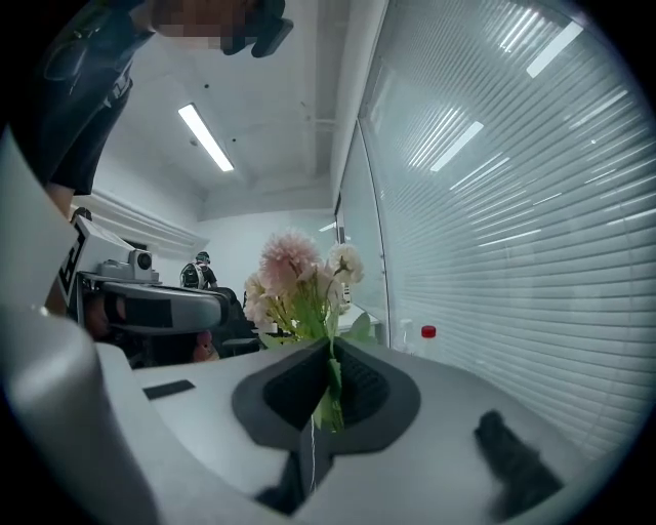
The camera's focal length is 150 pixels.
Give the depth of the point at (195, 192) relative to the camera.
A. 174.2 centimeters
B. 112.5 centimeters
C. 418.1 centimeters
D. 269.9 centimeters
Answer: D
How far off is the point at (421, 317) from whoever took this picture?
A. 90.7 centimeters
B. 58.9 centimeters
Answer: B
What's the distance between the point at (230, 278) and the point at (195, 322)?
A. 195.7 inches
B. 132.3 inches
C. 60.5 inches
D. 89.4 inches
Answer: B
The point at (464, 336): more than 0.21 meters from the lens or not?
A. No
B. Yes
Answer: B
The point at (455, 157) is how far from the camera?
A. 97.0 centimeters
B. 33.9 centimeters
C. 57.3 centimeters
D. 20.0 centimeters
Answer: B
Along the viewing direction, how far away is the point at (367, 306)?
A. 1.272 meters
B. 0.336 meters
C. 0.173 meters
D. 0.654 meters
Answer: A
